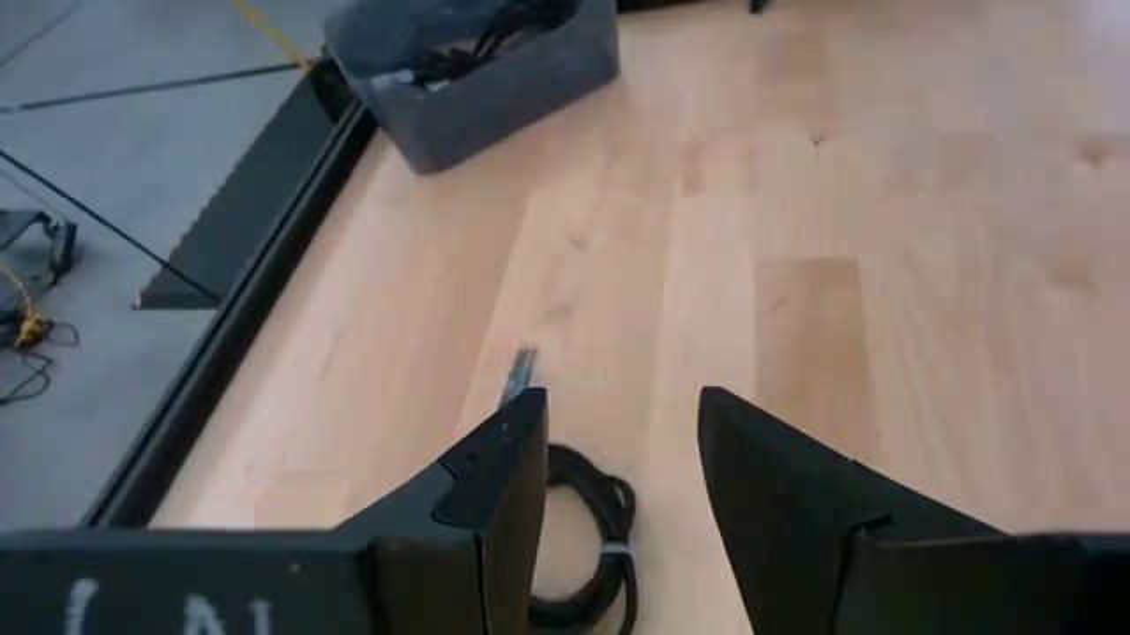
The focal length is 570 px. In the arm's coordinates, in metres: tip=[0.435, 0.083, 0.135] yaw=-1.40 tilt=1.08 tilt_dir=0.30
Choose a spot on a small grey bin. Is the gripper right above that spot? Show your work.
Small grey bin: pixel (445, 122)
Going straight down, the gripper lands at: (689, 610)
Offset right in the picture: about -0.120 m
Offset up in the picture: about 0.299 m
Picture right, in the arm's axes = (cos(yaw), sin(yaw)) = (cos(-1.40), sin(-1.40)) = (0.170, -0.985)
Picture up, in the arm's axes = (-sin(yaw), cos(yaw)) = (0.985, 0.170)
Move = offset right * picture right + offset up * picture up = -0.120 * (0.170, -0.985) + 0.299 * (0.985, 0.170) = (0.274, 0.169) m
Target = tip + move = (0.435, 0.083) + (0.274, 0.169) = (0.709, 0.252) m
Length of the move = sqrt(0.274^2 + 0.169^2) = 0.322 m
Lined up (within 0.02 m)? 0.322 >= 0.02, so no
